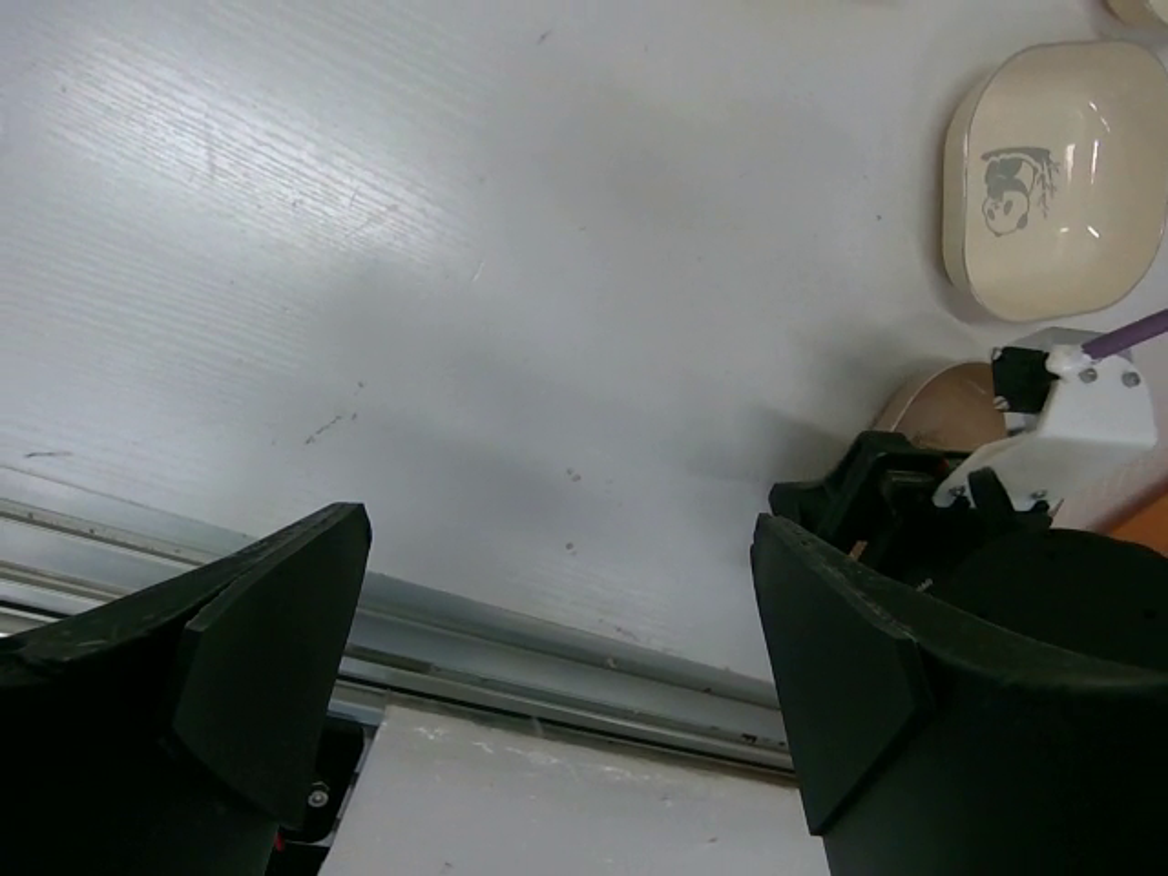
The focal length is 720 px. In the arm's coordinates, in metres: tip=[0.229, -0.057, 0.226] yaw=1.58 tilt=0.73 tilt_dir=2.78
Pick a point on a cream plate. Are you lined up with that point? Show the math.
Cream plate: pixel (1055, 146)
Going straight down, the gripper lands at: (439, 388)
Error right in the image ≈ 0.363 m
Error up in the image ≈ 0.132 m
Image right, in the arm's axes = (cos(yaw), sin(yaw)) = (cos(1.58), sin(1.58)) = (-0.009, 1.000)
Image up, in the arm's axes = (-sin(yaw), cos(yaw)) = (-1.000, -0.009)
Move = error right × image right + error up × image up = 0.363 × (-0.009, 1.000) + 0.132 × (-1.000, -0.009) = (-0.135, 0.362) m
Target = tip + move = (0.229, -0.057) + (-0.135, 0.362) = (0.094, 0.305) m
Length of the move = √((-0.135)² + 0.362²) = 0.386 m
Lined up (within 0.02 m)? 0.386 ≥ 0.02, so no
